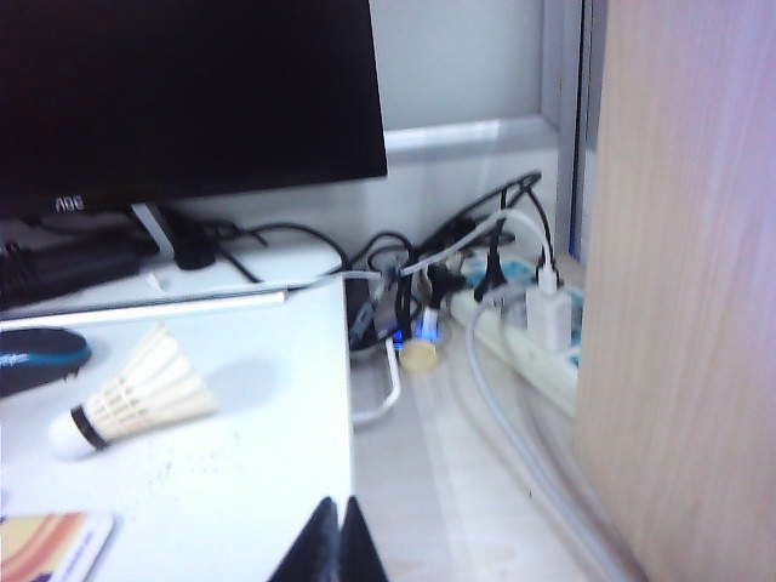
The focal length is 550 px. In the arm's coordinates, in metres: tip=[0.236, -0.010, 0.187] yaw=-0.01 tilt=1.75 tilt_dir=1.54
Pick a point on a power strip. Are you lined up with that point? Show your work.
Power strip: pixel (523, 334)
Where the gripper would land if lowered vertically: below the picture
Error right in the picture ≈ 0.092 m
Error up in the picture ≈ 0.322 m
Picture right, in the arm's axes = (cos(yaw), sin(yaw)) = (cos(-0.01), sin(-0.01)) = (1.000, -0.010)
Picture up, in the arm's axes = (-sin(yaw), cos(yaw)) = (0.010, 1.000)
Move = error right * picture right + error up * picture up = 0.092 * (1.000, -0.010) + 0.322 * (0.010, 1.000) = (0.095, 0.321) m
Goal = tip + move = (0.236, -0.010) + (0.095, 0.321) = (0.331, 0.311) m
Distance to move = sqrt(0.095^2 + 0.321^2) = 0.335 m
Lined up (within 0.02 m)? 0.335 >= 0.02, so no
